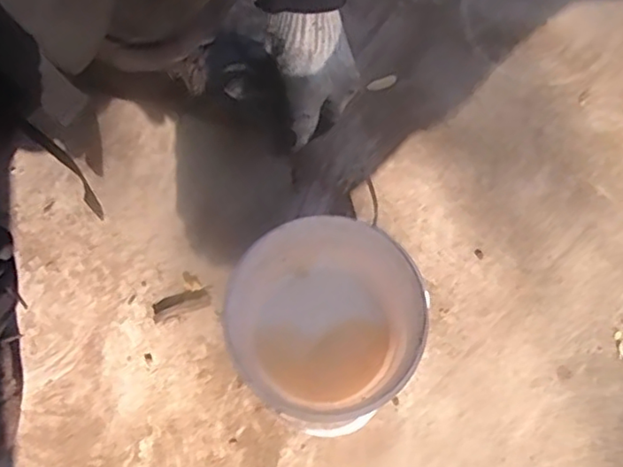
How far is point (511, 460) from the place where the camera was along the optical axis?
1.927ft

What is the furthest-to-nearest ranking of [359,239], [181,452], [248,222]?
[248,222] → [181,452] → [359,239]

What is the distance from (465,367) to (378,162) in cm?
23.1

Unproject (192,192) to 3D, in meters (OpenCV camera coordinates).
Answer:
(-0.127, -0.044, 0.661)

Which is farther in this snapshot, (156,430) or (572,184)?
(572,184)

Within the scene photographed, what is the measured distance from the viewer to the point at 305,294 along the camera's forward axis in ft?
2.075

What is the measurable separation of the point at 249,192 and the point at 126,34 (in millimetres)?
205

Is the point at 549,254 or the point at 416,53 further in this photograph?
the point at 416,53

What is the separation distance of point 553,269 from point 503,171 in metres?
0.117

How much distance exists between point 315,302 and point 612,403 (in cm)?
30.7

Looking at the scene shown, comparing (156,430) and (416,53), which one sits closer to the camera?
(156,430)

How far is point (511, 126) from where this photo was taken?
68.1 cm

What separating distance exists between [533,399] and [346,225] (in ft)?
0.895

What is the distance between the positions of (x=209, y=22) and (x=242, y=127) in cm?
18.7

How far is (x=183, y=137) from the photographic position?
670 mm

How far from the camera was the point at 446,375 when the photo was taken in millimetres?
611

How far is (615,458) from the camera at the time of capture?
0.590m

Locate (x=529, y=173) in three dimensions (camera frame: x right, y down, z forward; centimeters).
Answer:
(23.6, -6.5, 66.7)

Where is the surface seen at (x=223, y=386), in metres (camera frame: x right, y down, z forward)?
(-0.086, 0.149, 0.604)

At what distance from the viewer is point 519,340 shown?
2.038 ft

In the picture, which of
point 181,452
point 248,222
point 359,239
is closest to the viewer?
point 359,239

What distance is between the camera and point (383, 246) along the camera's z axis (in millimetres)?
497

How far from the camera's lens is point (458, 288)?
2.087 ft
